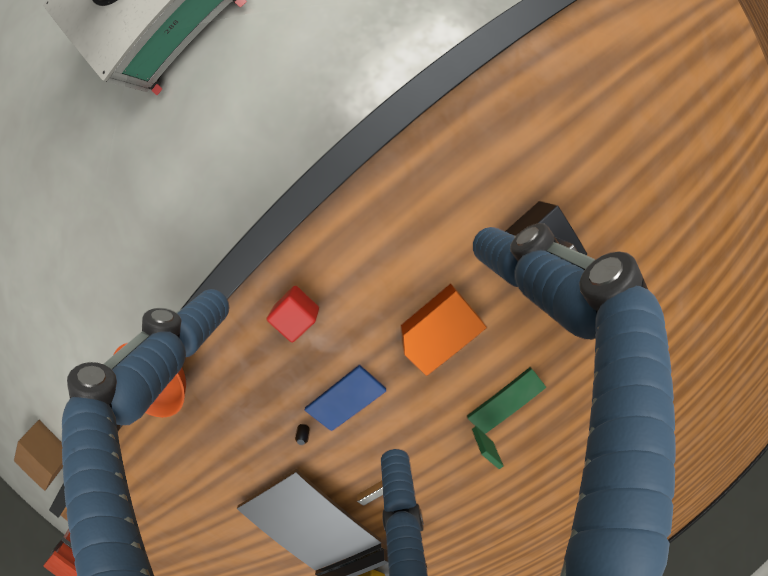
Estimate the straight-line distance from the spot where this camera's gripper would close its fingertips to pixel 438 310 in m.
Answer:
0.230

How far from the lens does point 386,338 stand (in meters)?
0.423

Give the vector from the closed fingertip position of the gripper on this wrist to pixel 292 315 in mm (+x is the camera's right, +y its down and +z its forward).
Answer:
(-85, 1, 200)

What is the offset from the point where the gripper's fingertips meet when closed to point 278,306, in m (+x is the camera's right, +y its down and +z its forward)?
(-0.100, -0.008, 0.198)

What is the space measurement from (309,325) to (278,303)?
0.042 m

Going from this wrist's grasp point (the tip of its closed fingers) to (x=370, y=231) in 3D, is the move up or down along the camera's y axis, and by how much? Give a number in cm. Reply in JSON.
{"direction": "up", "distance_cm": 8.7}

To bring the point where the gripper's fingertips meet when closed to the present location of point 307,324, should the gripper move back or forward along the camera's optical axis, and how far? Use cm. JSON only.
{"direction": "forward", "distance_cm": 20.4}

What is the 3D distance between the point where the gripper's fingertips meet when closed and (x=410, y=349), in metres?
0.240

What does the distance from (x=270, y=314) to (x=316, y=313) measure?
4.9 centimetres

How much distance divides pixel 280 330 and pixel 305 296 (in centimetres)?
4.7

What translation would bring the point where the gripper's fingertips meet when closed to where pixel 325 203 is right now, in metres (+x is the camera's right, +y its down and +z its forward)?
(-0.052, -0.115, 0.205)

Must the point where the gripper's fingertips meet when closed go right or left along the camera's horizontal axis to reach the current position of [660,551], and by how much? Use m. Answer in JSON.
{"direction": "right", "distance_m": 0.045}

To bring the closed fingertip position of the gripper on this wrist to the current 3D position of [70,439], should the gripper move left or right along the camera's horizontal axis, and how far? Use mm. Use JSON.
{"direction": "left", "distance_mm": 62}

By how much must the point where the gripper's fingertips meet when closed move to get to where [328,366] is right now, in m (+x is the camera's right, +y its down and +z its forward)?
(-0.059, 0.068, 0.267)

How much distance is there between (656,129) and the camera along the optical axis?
35.1 centimetres

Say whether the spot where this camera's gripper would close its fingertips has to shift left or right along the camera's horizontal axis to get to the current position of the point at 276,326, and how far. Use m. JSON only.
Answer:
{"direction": "left", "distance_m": 0.104}

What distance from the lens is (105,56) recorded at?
0.686 meters

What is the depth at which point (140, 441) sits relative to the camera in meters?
0.467

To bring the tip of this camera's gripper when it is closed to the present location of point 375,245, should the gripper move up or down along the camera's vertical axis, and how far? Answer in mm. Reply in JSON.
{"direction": "up", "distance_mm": 73}

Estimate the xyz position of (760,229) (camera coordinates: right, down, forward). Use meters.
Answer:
(0.692, -0.108, 0.405)
